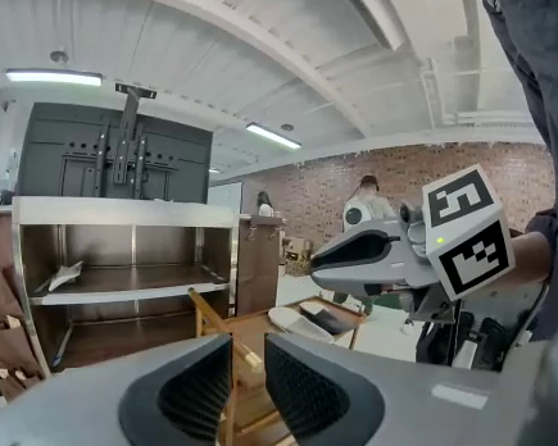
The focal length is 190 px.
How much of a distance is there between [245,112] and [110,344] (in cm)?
374.0

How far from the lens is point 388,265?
0.571ft

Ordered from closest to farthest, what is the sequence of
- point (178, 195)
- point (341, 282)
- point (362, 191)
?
point (341, 282) < point (178, 195) < point (362, 191)

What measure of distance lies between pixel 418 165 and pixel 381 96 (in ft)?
4.118

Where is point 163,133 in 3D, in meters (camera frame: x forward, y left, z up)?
(1.067, 0.720, 0.594)

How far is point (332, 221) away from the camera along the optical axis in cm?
394.9

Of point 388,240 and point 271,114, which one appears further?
point 271,114

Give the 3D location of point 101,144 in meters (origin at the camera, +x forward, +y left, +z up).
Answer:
(0.725, 0.883, 0.436)

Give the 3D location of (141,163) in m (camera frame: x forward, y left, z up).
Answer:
(0.879, 0.727, 0.342)

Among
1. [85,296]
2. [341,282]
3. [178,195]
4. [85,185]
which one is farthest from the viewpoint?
[178,195]

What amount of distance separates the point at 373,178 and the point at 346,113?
123.2 cm

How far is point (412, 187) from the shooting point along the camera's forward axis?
9.677 feet

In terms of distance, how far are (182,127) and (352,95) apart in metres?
2.526

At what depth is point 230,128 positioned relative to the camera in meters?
3.870

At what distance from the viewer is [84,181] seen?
746 mm

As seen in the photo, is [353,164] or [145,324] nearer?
[145,324]

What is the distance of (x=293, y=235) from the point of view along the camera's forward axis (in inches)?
182.76

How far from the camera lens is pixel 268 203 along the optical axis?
3751 millimetres

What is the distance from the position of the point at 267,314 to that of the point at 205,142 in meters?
1.199

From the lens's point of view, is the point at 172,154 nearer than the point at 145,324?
No

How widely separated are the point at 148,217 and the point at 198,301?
0.306 m

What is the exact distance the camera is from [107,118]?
80.8cm

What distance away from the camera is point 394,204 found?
3139 millimetres
